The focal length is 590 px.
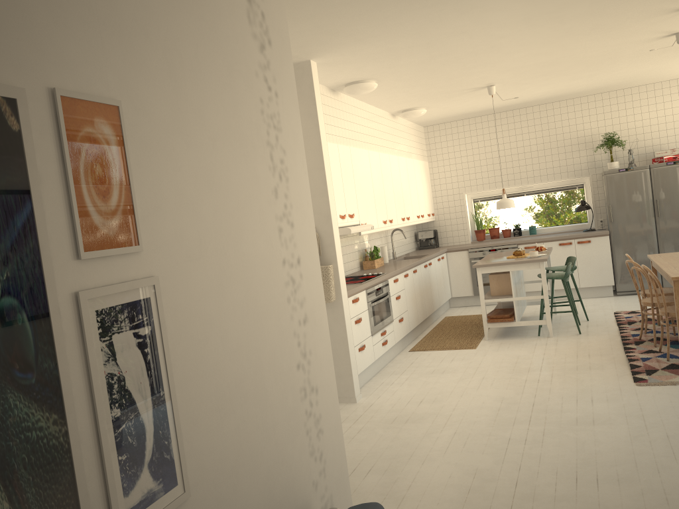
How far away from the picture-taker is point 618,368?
4969mm

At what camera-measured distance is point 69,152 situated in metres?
0.98

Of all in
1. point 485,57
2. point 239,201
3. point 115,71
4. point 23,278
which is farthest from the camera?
point 485,57

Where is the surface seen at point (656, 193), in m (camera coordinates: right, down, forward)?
(4.27, -0.76, 7.93)

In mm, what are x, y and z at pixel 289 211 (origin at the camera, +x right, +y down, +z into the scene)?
(-146, -114, 1720)

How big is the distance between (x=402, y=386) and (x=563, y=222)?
500 centimetres

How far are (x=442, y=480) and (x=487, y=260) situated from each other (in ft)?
13.2

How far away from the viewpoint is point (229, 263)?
1.40 metres

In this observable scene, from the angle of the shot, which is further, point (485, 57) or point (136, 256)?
point (485, 57)

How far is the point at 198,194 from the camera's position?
1318 mm

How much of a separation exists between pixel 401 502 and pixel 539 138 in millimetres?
7034

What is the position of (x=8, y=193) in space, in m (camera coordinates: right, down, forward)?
(-0.49, -0.08, 0.87)

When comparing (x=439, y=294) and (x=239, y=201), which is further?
(x=439, y=294)

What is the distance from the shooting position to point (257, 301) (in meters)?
1.50

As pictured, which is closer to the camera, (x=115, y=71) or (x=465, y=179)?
(x=115, y=71)

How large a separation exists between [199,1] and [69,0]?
0.43 meters

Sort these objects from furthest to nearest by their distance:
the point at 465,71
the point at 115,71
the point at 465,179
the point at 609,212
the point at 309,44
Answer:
the point at 465,179 → the point at 609,212 → the point at 465,71 → the point at 309,44 → the point at 115,71

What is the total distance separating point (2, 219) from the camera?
2.81 ft

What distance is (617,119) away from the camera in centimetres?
848

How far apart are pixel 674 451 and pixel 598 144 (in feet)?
19.6

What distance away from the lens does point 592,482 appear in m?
3.09

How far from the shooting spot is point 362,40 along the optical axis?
4530 millimetres

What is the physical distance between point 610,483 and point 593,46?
4.24m
